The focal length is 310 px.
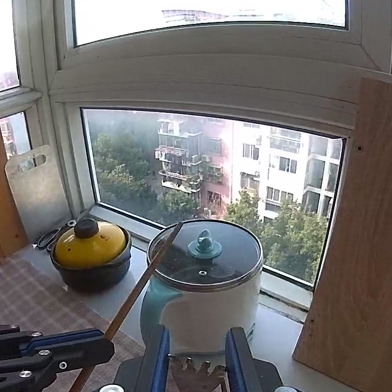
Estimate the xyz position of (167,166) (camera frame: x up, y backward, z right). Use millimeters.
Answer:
(65, -670, -60)

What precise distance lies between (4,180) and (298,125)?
2.142 feet

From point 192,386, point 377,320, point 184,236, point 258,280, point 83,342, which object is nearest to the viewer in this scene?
point 192,386

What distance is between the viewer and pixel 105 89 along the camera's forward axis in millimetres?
595

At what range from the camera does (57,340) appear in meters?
0.176

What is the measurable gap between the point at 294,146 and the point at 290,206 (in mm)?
107

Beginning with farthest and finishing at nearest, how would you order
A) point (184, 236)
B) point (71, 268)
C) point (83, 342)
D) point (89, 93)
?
point (89, 93)
point (71, 268)
point (184, 236)
point (83, 342)

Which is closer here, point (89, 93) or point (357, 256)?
point (357, 256)

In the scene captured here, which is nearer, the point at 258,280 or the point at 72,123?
the point at 258,280

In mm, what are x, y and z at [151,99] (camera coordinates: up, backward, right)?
(172, -534, -76)

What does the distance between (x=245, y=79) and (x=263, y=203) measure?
0.766 feet

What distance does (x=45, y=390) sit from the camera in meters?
0.369

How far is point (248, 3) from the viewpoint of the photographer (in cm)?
39.7

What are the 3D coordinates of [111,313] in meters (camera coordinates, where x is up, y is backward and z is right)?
(-0.211, -0.530, -0.156)

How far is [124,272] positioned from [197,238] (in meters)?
0.211

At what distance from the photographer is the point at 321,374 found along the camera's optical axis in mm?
396

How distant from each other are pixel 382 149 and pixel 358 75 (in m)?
0.092

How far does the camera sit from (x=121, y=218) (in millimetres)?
803

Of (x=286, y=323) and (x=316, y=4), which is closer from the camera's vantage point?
(x=316, y=4)

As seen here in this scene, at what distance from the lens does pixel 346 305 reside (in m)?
0.360

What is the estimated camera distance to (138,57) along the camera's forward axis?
52.1 cm

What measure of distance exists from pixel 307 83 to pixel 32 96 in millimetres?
653

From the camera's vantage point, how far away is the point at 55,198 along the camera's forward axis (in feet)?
2.594
